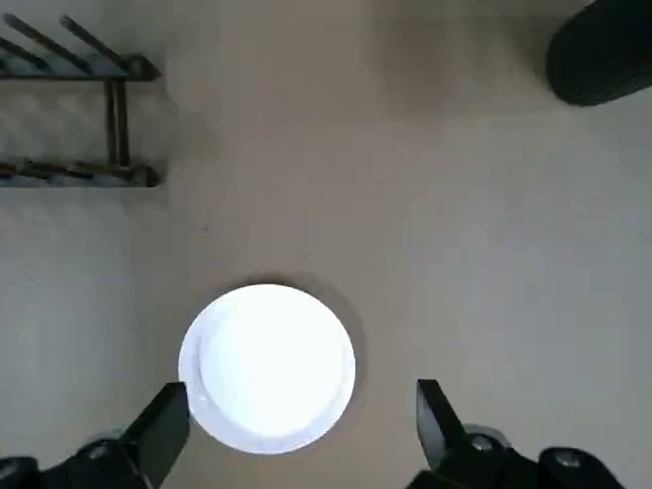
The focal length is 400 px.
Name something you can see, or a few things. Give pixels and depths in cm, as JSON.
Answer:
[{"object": "plate", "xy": [267, 369], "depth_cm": 43.1}]

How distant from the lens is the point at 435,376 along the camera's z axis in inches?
17.36

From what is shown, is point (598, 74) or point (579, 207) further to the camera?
point (579, 207)

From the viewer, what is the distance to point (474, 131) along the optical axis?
41.7 centimetres

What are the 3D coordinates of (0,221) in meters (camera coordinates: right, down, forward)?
(-0.338, -0.026, 0.405)

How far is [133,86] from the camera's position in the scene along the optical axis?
1.307 ft

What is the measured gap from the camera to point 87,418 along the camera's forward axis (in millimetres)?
428

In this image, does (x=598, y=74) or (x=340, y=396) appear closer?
(x=598, y=74)

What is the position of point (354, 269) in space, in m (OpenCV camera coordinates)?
(0.029, 0.025, 0.426)

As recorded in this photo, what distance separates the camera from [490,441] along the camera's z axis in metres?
0.10

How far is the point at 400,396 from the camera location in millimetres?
441

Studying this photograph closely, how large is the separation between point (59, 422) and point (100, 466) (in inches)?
17.17

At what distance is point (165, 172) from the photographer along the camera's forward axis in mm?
408

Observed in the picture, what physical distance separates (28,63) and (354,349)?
1.422 ft

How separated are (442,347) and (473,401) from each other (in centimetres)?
7.4

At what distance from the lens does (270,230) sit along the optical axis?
1.372 ft

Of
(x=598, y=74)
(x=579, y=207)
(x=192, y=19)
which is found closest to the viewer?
(x=598, y=74)

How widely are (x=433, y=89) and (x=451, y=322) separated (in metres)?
0.25
